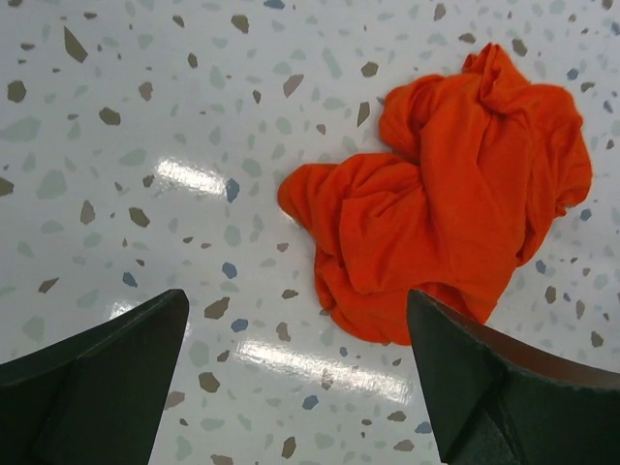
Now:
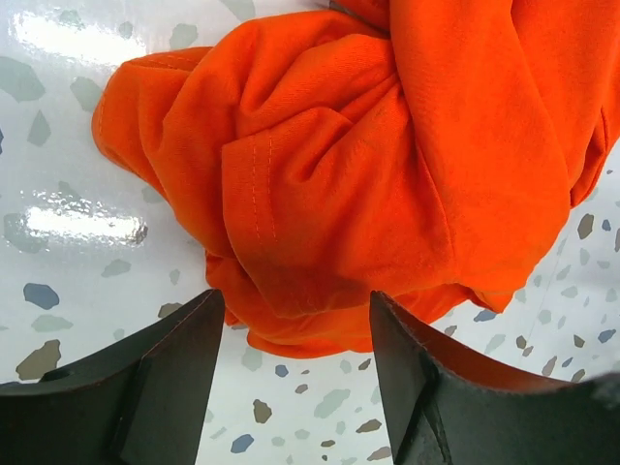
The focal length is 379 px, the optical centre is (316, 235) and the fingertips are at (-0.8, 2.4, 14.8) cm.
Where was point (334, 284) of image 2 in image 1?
[387, 271]
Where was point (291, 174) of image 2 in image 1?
[372, 214]
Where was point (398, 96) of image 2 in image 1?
[422, 189]
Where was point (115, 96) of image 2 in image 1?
[297, 177]
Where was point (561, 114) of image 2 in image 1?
[504, 207]
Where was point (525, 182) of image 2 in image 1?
[486, 236]
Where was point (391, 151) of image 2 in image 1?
[418, 212]
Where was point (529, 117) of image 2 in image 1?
[486, 205]
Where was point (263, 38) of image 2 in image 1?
[364, 160]
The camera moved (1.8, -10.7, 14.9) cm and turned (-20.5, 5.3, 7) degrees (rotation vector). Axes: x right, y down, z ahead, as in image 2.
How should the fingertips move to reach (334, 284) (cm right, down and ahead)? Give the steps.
In image 1: (387, 271)
Lens distortion: small
Corrected for the turn = (387, 271) rotated by (20.5, -5.3, -7) degrees = (348, 126)
Shift in y = 126 - 284 = -158 px
Pixels from centre = 126 - 235 = -109 px
Depth = (focal length * move down - pixels from centre * move ahead) / shift = (379 * (-10.7) - (-109) * 14.9) / (-158) = (-4055.3 - (-1624.1)) / (-158) = -2431.2 / (-158) = 15.4 cm
Right of the camera = (x - centre x) * depth / focal length = (334 - 316) * 15.4 / 379 = 0.7 cm
Down from the camera = (y - centre y) * depth / focal length = (284 - 235) * 15.4 / 379 = 2.0 cm
Offset = (right, down, depth) - fingertips = (0.7, 2.0, 15.4) - (-0.8, 2.4, 14.8) = (1.5, -0.4, 0.6) cm
Between the fingers? maybe
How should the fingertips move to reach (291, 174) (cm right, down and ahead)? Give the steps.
In image 1: (372, 214)
Lens distortion: small
Corrected for the turn = (372, 214) rotated by (20.5, -5.3, -7) degrees = (328, 65)
Shift in y = 65 - 174 = -109 px
Pixels from centre = 65 - 235 = -170 px
Depth = (focal length * move down - pixels from centre * move ahead) / shift = (379 * (-10.7) - (-170) * 14.9) / (-109) = (-4055.3 - (-2533)) / (-109) = -1522.3 / (-109) = 14.0 cm
Right of the camera = (x - centre x) * depth / focal length = (291 - 316) * 14.0 / 379 = -0.9 cm
Down from the camera = (y - centre y) * depth / focal length = (174 - 235) * 14.0 / 379 = -2.3 cm
Offset = (right, down, depth) - fingertips = (-0.9, -2.3, 14.0) - (-0.8, 2.4, 14.8) = (-0.1, -4.7, -0.8) cm
Between the fingers? no
